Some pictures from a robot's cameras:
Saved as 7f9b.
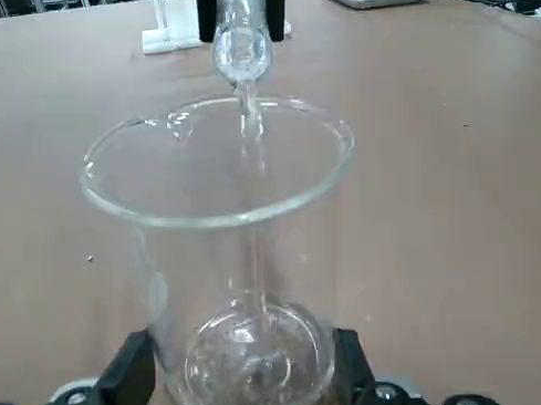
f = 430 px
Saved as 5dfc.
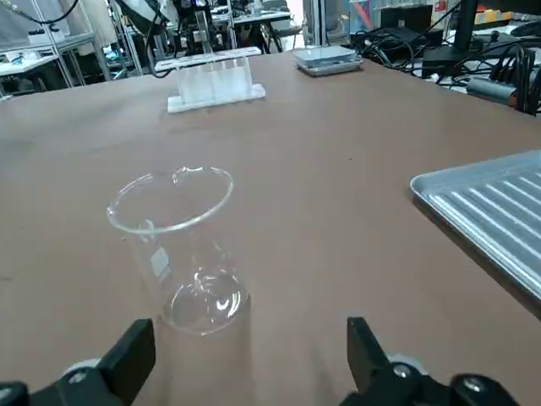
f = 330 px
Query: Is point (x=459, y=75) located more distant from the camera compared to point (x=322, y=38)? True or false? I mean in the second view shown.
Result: False.
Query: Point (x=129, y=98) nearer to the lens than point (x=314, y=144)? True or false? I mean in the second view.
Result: False.
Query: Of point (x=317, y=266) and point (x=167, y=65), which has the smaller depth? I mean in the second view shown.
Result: Point (x=317, y=266).
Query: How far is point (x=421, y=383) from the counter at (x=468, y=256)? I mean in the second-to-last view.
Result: 0.08 meters.
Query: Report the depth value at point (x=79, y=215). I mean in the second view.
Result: 0.39 meters.
